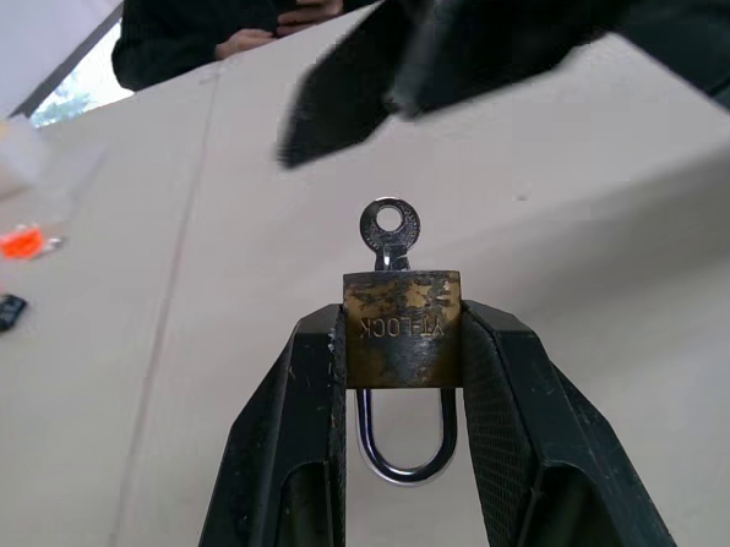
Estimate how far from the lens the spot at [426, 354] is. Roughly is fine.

9 centimeters

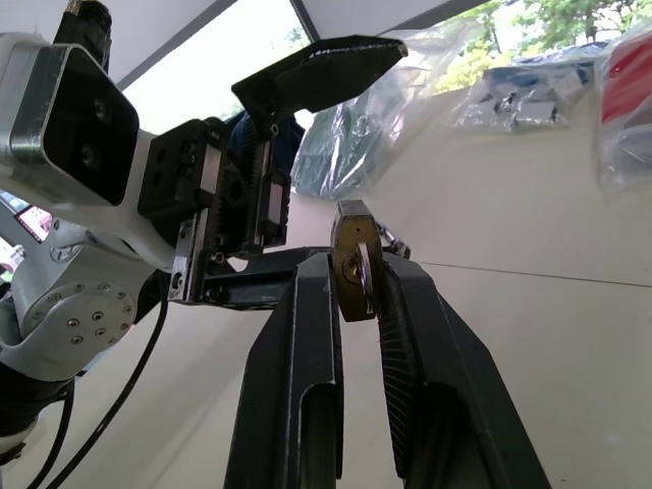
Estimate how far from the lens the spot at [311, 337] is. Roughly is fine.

7 centimeters

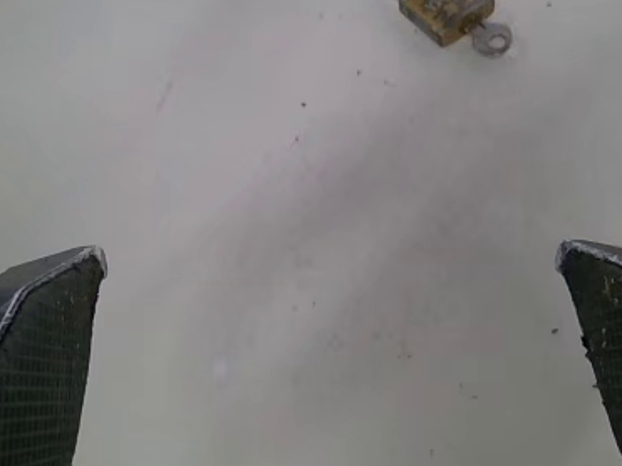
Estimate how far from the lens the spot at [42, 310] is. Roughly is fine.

8 centimeters

